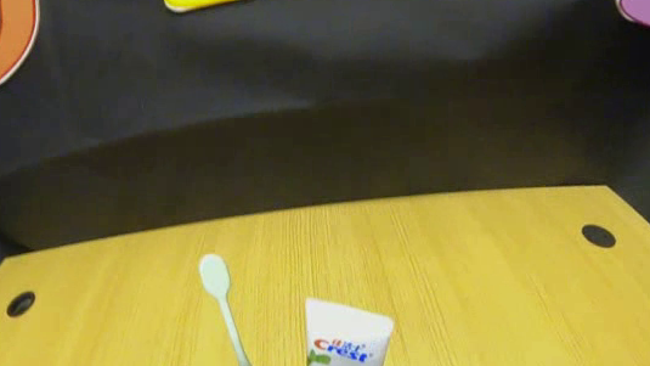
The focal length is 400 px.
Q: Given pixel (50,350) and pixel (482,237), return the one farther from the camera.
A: My answer is pixel (482,237).
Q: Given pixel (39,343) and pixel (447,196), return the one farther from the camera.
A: My answer is pixel (447,196).
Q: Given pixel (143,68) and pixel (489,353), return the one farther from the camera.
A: My answer is pixel (143,68).
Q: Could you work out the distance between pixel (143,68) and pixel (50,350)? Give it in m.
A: approx 0.368 metres
